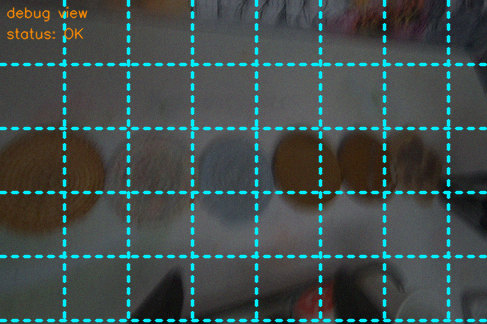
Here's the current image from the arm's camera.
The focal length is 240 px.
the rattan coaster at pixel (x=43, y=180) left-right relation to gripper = left
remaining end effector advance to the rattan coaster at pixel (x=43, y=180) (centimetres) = 15.8
